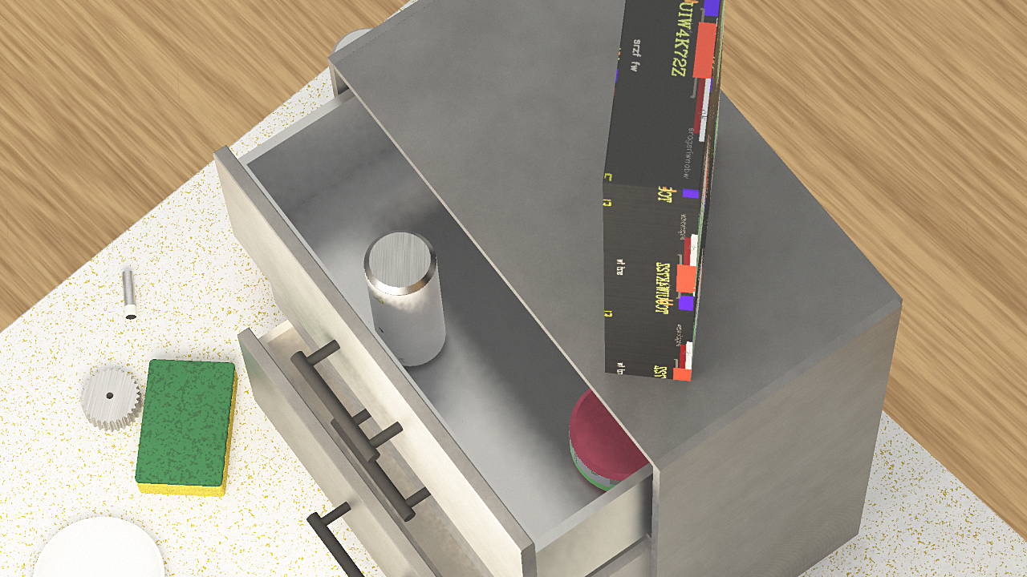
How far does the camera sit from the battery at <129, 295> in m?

about 2.68 meters

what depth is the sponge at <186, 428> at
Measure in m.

about 2.60 meters

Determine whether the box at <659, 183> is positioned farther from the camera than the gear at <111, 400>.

no

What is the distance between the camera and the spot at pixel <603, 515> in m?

about 2.16 meters

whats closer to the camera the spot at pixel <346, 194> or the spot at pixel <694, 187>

the spot at pixel <694, 187>

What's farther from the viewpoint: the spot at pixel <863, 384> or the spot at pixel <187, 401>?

the spot at pixel <187, 401>

